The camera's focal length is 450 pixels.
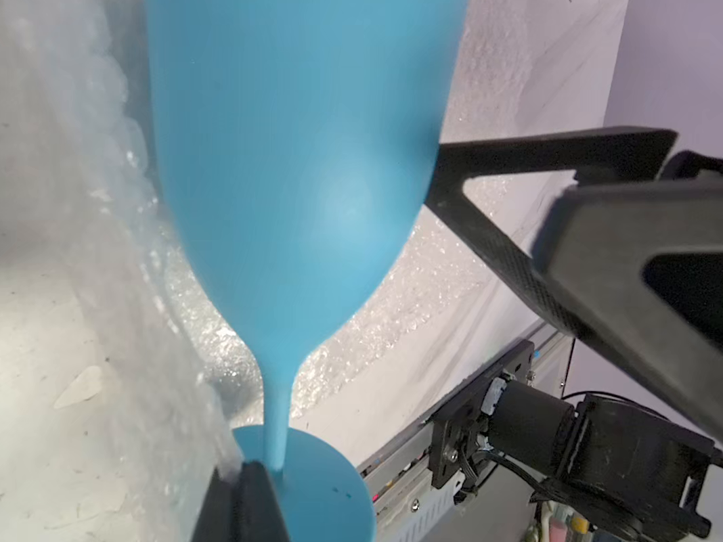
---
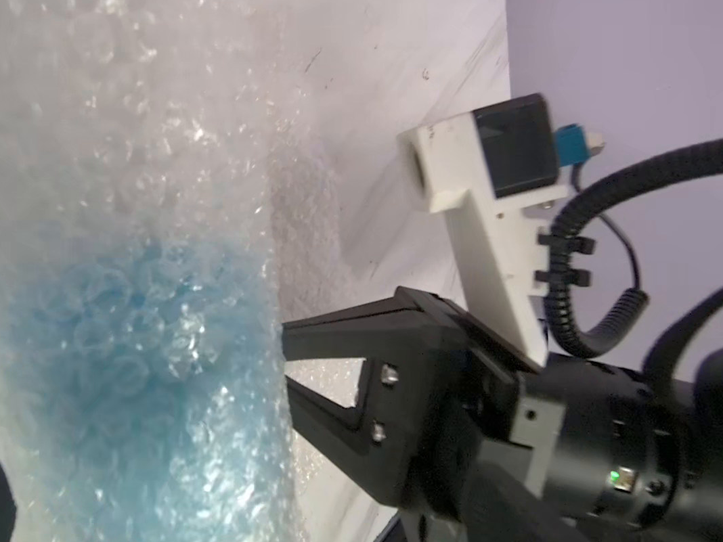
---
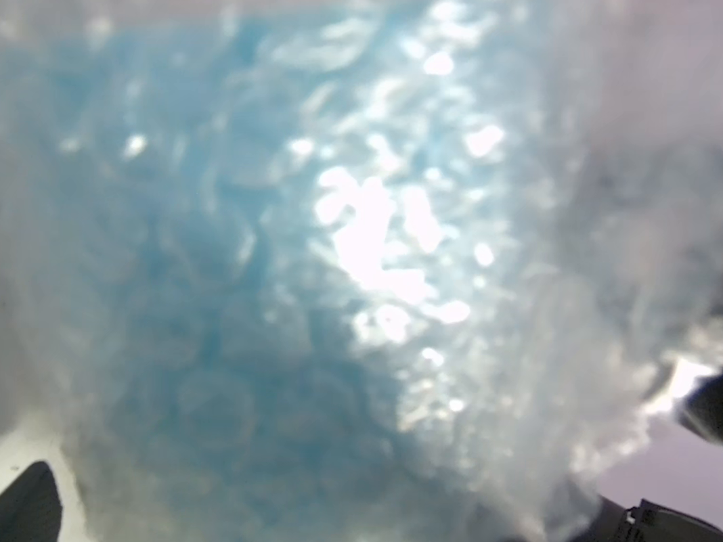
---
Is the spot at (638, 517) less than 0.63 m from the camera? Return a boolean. true
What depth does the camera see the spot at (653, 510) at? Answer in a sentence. From where the picture was taken, the spot at (653, 510) is about 0.469 m away.
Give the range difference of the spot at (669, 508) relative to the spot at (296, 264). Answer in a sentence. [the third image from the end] The distance from the camera to the spot at (669, 508) exceeds that to the spot at (296, 264) by 0.295 m.
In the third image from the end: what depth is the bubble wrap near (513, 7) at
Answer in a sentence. The z-distance from the camera to the bubble wrap near (513, 7) is 0.331 m.
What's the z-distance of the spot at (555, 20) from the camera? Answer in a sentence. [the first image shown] The distance from the camera to the spot at (555, 20) is 0.397 m.
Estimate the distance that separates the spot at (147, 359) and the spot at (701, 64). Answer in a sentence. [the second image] Measured point to point, the spot at (147, 359) and the spot at (701, 64) are 0.606 m apart.
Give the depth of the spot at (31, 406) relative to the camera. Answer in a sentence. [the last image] Along the camera's viewing axis, the spot at (31, 406) is 0.094 m out.
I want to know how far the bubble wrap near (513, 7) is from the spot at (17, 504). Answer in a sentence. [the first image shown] A string stretched from the bubble wrap near (513, 7) to the spot at (17, 504) would measure 0.377 m.
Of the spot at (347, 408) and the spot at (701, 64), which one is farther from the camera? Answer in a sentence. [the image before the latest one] Of the spot at (701, 64) and the spot at (347, 408), the one sitting further away is the spot at (701, 64).
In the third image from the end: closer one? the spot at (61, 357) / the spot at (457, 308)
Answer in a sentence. Checking the spot at (61, 357) against the spot at (457, 308), the one with less depth is the spot at (61, 357).
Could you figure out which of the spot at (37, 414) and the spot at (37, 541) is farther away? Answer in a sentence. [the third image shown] Of the spot at (37, 414) and the spot at (37, 541), the more distant from the viewpoint is the spot at (37, 414).
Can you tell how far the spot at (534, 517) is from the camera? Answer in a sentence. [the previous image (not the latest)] From the lens, the spot at (534, 517) is about 0.088 m away.
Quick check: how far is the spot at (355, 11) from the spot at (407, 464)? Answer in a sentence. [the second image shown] From the spot at (355, 11) to the spot at (407, 464) it is 0.249 m.
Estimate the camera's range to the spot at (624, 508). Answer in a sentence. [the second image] The camera's distance to the spot at (624, 508) comes out to 0.195 m.
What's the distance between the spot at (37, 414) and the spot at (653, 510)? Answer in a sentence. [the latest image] The straight-line distance between the spot at (37, 414) and the spot at (653, 510) is 0.507 m.
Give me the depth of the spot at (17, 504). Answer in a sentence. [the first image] The distance from the camera to the spot at (17, 504) is 0.131 m.
